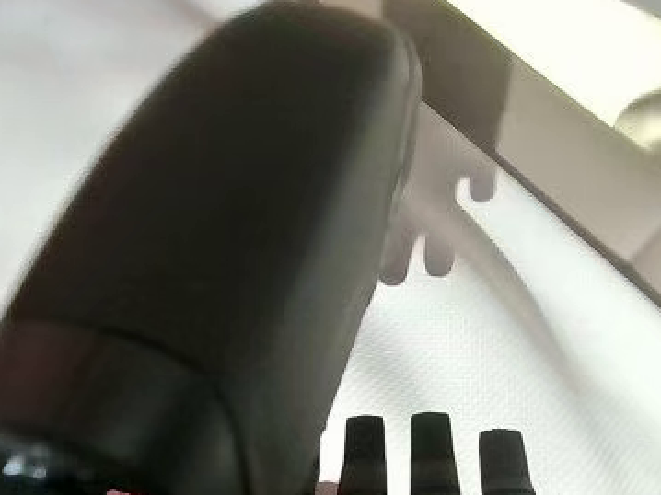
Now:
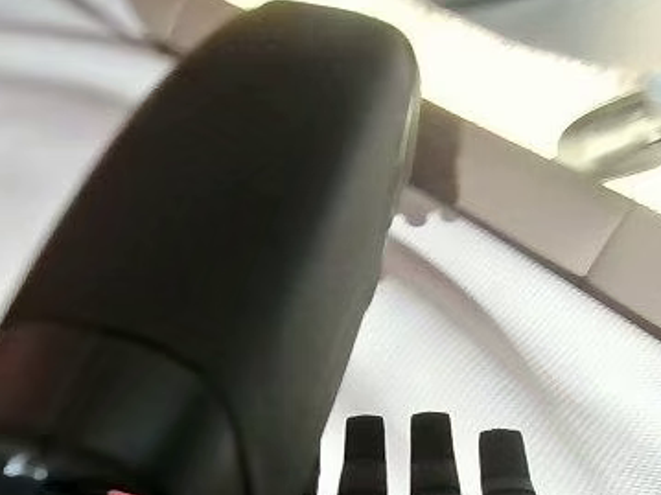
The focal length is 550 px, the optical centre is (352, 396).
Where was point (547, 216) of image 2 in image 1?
[601, 194]
